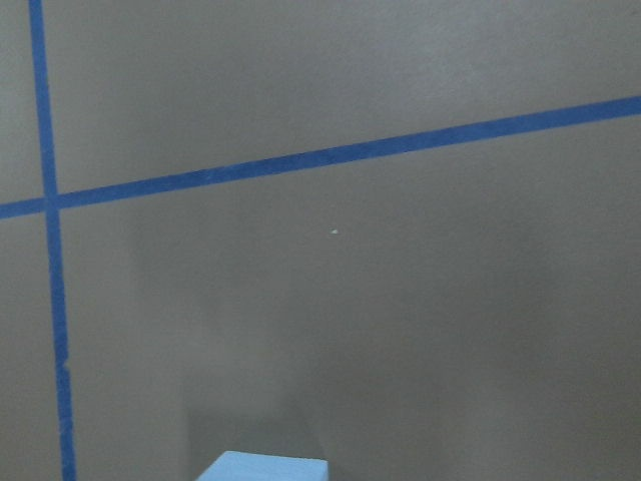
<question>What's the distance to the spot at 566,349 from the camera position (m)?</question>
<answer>0.240 m from the camera.</answer>
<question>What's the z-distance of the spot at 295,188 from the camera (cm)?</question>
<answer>27.2 cm from the camera.</answer>
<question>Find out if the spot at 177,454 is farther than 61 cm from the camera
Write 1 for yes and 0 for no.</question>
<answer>0</answer>
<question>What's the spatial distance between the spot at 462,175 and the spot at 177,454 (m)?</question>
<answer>~0.229 m</answer>
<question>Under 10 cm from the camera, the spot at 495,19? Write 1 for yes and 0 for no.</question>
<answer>0</answer>
